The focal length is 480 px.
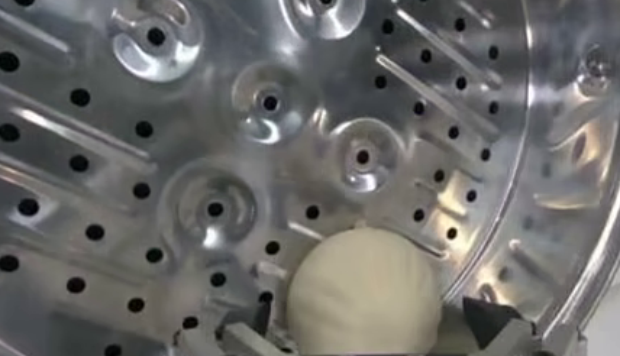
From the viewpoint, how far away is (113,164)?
19.4 cm

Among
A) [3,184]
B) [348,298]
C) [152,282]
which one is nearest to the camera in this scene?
[3,184]

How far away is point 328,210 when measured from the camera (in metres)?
0.23

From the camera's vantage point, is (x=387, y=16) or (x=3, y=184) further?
(x=387, y=16)

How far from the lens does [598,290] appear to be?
227mm

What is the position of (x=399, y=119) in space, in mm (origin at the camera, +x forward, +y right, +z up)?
(231, 43, 28)

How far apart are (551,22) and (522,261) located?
0.394 feet

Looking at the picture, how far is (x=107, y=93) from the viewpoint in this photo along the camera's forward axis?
18.9 centimetres

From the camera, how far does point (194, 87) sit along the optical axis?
19.8 centimetres

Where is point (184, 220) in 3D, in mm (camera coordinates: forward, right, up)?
(207, -53, -18)

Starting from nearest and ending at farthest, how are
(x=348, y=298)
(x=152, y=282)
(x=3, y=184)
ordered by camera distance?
(x=3, y=184)
(x=152, y=282)
(x=348, y=298)

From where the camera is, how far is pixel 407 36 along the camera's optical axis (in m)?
0.23

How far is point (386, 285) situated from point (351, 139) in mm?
74

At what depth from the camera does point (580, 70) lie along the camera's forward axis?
218 millimetres

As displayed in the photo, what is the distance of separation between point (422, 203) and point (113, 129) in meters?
0.15

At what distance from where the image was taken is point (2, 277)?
188mm

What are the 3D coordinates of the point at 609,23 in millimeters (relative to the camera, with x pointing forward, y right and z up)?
(198, 129, 67)

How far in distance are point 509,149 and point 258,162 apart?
13.5 cm

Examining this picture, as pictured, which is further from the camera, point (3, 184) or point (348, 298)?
point (348, 298)

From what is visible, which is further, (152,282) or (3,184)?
(152,282)

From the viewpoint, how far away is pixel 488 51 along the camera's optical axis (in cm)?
24.2

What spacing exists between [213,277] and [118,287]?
0.04m

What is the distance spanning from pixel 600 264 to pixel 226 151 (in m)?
0.18
